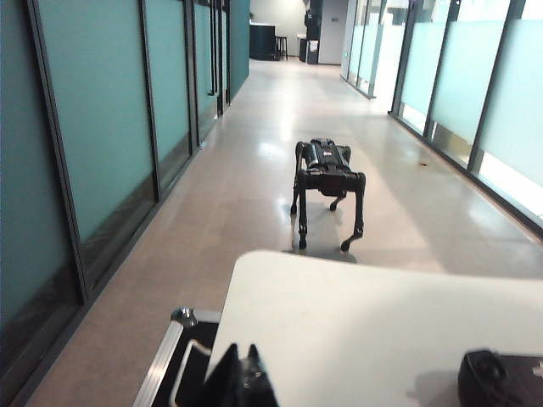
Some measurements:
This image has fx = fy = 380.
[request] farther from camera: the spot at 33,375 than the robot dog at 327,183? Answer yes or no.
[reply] no
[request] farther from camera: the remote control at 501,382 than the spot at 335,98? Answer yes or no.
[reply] no
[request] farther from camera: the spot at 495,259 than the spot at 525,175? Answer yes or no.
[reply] no
